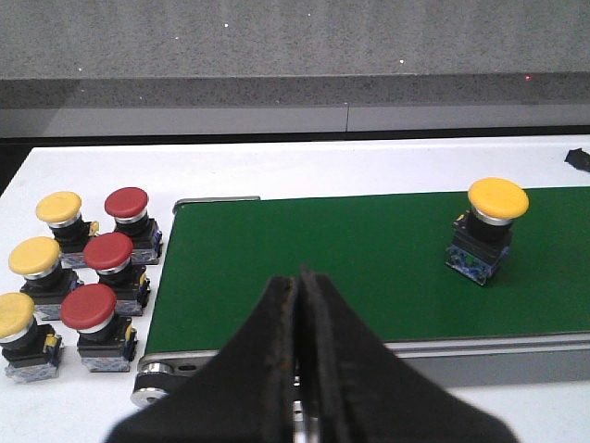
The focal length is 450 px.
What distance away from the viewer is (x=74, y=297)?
0.34 meters

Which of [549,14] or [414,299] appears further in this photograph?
[549,14]

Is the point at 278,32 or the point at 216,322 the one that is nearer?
the point at 216,322

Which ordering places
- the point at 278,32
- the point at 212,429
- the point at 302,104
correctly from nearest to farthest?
the point at 212,429 → the point at 302,104 → the point at 278,32

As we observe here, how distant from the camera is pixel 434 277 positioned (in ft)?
1.15

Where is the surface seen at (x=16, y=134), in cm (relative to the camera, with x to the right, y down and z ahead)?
(-36.3, -11.3, 59.3)

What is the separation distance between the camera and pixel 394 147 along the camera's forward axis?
0.58 meters

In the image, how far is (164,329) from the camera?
0.33 m

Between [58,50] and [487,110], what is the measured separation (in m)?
0.55

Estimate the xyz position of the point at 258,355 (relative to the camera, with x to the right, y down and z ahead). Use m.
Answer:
(-0.006, 0.021, 0.074)

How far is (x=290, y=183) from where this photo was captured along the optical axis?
21.15 inches

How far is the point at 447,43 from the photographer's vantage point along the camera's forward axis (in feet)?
1.92

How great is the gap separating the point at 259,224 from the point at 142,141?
290 mm

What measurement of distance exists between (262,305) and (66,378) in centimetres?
34.9

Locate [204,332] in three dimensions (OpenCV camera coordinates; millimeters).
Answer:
(-64, 77, 323)

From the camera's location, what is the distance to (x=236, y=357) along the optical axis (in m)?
0.07

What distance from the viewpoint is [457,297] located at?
13.33 inches

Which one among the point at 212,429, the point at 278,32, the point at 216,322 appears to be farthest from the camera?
the point at 278,32

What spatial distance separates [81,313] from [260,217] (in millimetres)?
158

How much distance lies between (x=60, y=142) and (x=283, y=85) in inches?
12.14

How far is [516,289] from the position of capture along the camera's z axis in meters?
0.34

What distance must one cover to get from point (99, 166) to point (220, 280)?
11.85 inches

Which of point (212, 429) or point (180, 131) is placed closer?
point (212, 429)
